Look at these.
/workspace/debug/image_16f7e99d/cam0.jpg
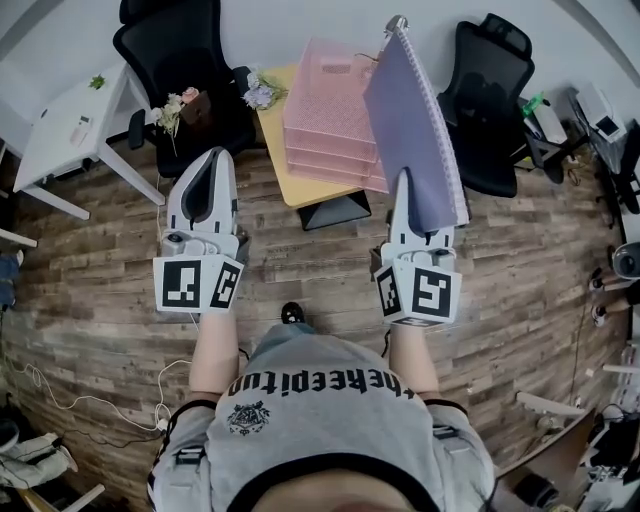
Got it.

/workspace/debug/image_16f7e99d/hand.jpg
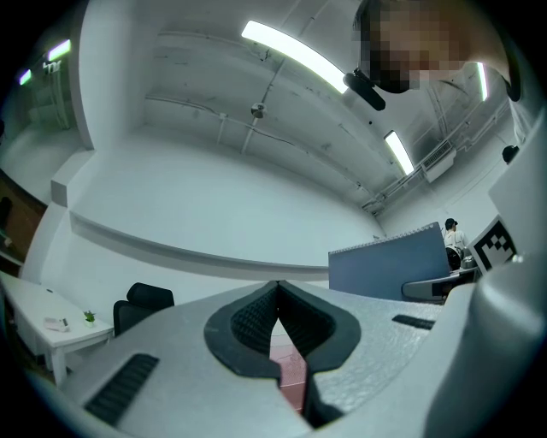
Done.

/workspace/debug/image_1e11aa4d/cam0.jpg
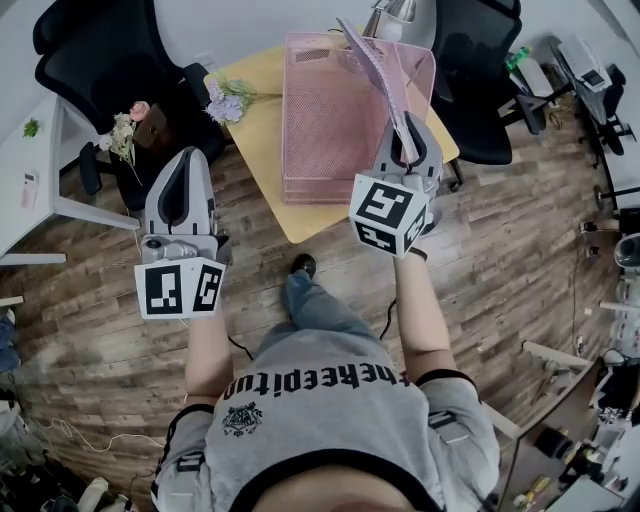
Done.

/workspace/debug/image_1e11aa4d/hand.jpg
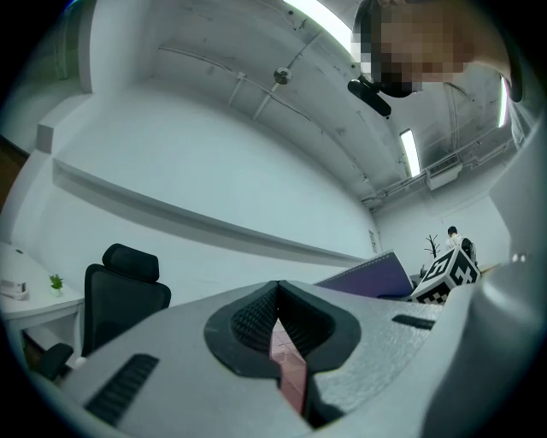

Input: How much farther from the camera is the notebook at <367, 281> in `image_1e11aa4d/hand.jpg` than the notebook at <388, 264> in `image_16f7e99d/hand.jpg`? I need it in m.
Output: 0.03m.
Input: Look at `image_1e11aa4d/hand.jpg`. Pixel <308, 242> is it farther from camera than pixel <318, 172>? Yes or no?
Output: No.
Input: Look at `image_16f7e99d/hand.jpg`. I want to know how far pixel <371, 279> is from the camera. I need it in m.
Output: 0.20m.
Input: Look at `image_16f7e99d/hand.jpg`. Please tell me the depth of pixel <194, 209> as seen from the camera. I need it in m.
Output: 1.12m.
